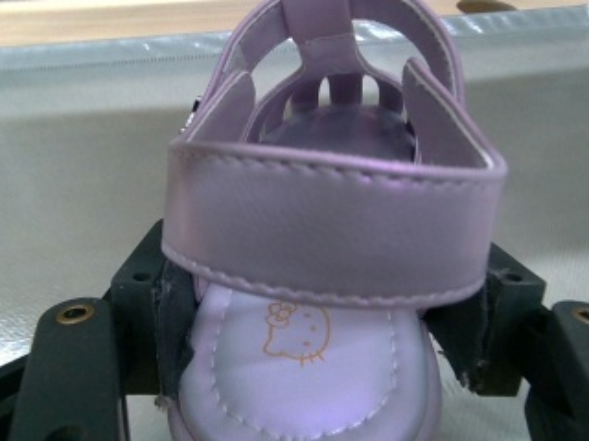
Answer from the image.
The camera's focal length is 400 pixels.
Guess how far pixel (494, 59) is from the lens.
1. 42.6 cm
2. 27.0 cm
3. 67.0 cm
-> 2
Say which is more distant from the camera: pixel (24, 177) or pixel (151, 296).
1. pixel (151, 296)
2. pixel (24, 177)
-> 2
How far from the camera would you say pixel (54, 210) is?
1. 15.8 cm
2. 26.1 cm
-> 1
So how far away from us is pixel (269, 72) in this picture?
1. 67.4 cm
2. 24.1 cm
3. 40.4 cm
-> 2
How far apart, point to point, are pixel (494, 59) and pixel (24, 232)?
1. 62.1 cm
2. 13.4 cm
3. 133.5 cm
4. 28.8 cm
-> 4
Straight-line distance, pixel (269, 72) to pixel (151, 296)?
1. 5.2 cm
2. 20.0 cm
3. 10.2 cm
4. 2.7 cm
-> 2
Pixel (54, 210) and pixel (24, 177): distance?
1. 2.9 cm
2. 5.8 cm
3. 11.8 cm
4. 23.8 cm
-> 1
